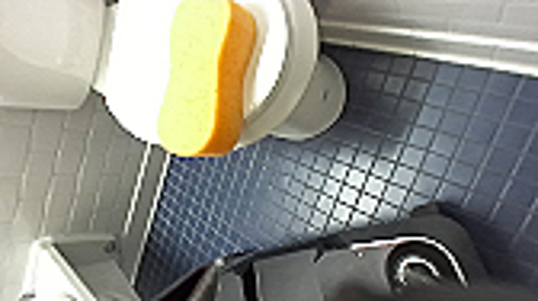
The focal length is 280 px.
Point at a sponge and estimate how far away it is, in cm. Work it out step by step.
Position in the image: (212, 27)
Endpoints: (171, 73), (241, 83)
Span in the image = √((241 − 171)² + (83 − 73)²) = 71 px
Actual span ≈ 10.3 cm
Distance = focal length × actual span / span in the image = 280 × 10.3 / 71 = 40.6 cm
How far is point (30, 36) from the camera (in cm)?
56.4
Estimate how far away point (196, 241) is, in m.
1.120
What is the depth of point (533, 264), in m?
0.560
